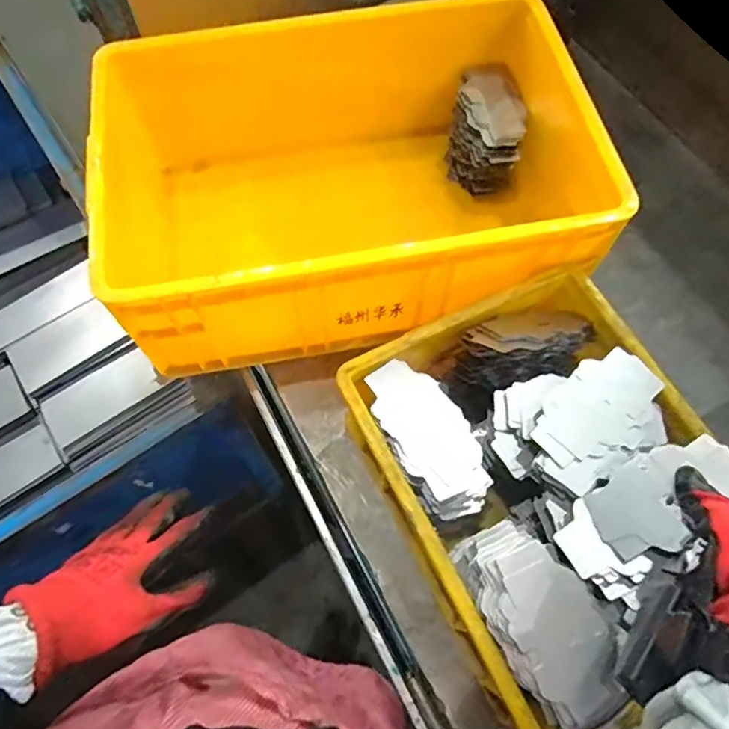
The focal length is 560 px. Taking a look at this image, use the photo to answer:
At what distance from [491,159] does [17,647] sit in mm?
642

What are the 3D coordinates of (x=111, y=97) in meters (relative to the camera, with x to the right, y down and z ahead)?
(-0.278, -0.293, 0.605)

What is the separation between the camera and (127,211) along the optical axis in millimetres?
568

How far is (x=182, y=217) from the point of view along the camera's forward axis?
737 millimetres

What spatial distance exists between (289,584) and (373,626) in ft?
2.575

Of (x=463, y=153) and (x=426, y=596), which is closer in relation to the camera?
(x=426, y=596)

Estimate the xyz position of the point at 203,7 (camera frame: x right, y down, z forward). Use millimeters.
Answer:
(-204, -453, 700)

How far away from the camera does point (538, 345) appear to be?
19.70 inches

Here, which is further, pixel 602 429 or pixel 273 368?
pixel 273 368

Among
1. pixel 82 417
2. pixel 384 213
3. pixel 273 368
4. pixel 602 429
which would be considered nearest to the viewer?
pixel 602 429

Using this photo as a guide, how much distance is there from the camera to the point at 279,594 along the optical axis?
1.258 metres

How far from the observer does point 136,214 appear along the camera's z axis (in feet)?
1.958

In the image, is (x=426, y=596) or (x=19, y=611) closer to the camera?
(x=19, y=611)

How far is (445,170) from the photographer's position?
2.480 ft

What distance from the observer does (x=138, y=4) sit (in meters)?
0.653

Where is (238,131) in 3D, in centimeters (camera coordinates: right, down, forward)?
(-16.4, -30.3, 72.2)

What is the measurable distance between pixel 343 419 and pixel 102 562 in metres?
0.292

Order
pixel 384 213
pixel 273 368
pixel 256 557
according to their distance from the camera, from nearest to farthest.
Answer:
pixel 273 368
pixel 384 213
pixel 256 557

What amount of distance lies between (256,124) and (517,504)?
55.7cm

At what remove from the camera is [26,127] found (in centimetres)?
116.0

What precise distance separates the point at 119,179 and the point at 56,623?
0.443 metres

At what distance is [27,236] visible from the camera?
3.954 feet

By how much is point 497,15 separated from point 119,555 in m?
0.677
